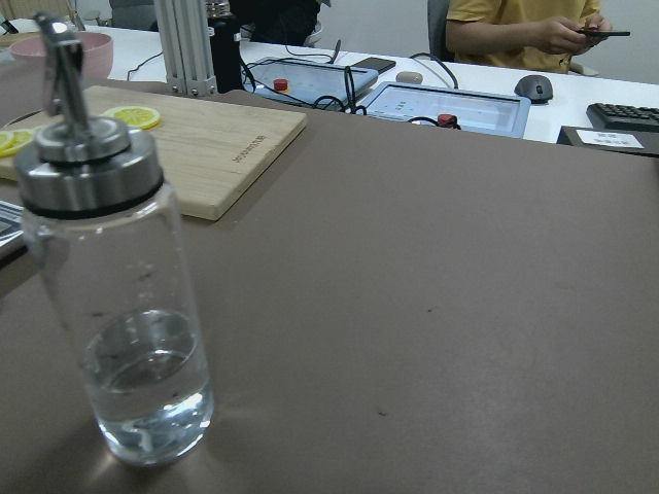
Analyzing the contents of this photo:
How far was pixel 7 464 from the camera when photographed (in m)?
0.250

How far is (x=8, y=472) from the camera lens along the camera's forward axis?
247 millimetres

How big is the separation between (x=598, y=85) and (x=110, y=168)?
1177 mm

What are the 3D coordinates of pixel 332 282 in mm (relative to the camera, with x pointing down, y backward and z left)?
(29, -372, -1)

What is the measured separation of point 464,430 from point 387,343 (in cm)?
7.5

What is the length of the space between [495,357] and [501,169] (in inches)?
10.98

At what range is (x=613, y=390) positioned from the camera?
0.294 metres

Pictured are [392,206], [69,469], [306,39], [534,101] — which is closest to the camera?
[69,469]

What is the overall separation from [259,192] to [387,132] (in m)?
0.210

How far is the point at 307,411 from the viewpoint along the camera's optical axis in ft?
0.916

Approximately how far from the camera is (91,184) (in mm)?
169

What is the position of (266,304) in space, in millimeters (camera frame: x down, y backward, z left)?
(43, -351, 48)

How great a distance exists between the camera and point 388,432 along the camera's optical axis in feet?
0.882

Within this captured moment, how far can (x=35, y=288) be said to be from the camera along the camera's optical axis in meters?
0.362

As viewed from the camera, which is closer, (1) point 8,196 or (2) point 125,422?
(2) point 125,422

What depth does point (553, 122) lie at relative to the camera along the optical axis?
893 millimetres

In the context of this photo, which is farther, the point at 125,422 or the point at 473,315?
the point at 473,315

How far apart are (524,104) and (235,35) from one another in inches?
20.83

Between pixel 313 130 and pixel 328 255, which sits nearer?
pixel 328 255

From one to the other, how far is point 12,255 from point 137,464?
0.800 feet

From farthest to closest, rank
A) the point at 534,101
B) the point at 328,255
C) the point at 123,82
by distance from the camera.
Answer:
the point at 534,101
the point at 123,82
the point at 328,255

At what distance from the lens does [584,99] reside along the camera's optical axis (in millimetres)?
996

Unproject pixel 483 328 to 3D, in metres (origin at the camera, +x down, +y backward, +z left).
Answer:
(0.059, -0.334, -0.107)
